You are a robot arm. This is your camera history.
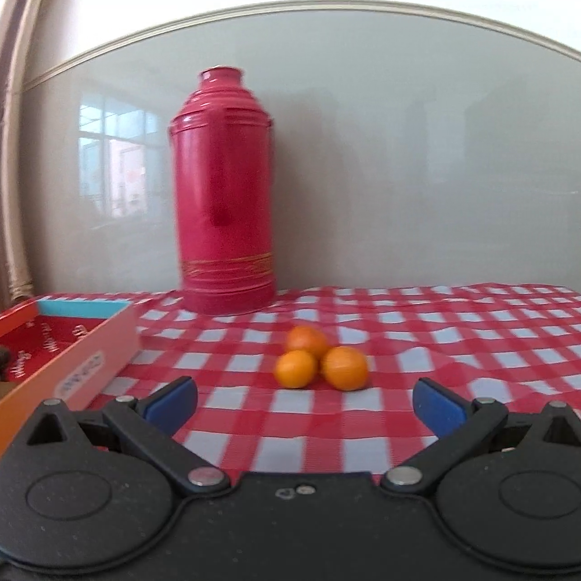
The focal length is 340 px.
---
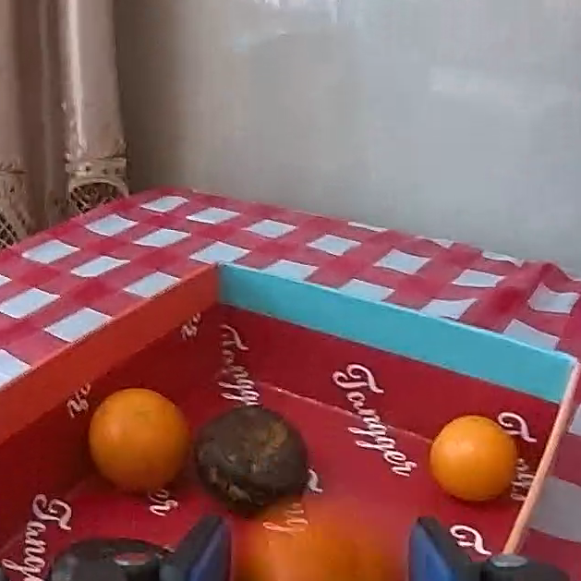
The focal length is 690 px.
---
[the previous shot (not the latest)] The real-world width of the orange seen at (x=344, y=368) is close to 4 centimeters.
